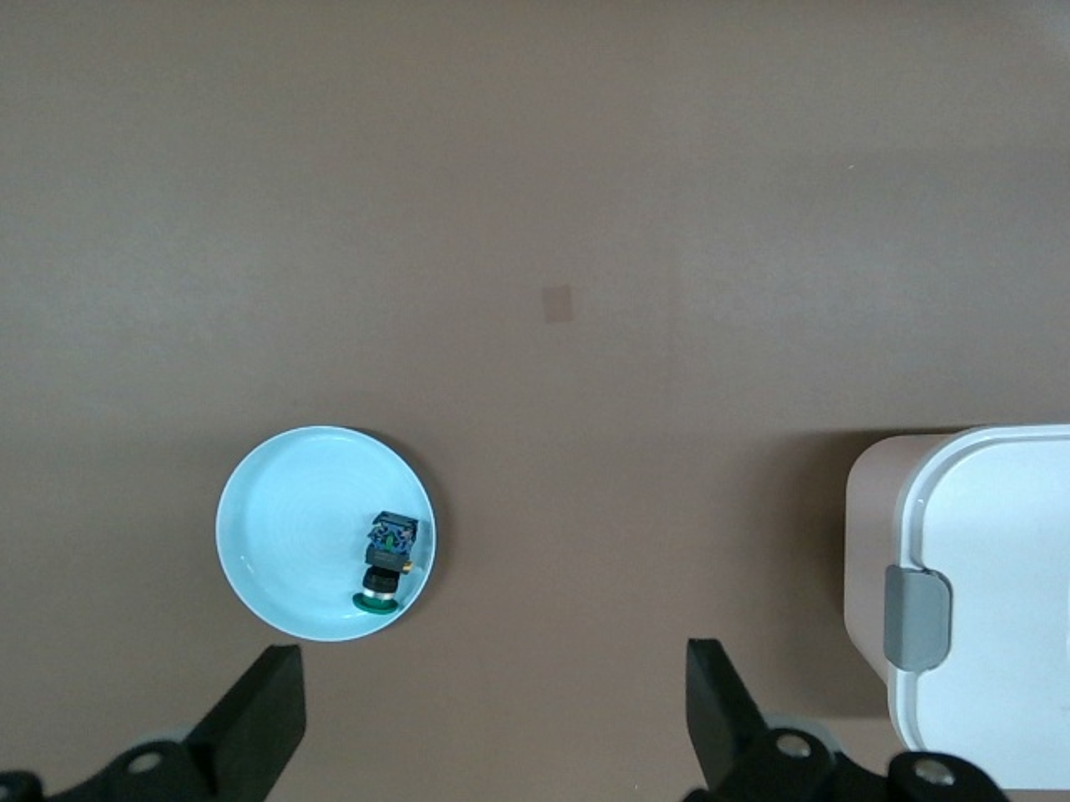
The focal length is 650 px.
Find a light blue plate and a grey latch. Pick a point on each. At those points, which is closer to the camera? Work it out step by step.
Light blue plate: at (303, 500), depth ~ 55.3 cm
Grey latch: at (915, 593), depth ~ 39.7 cm
Compare the depths: 39.7 < 55.3
Closer: grey latch
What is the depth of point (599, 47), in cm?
51.9
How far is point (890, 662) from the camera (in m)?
0.41
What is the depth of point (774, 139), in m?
0.52
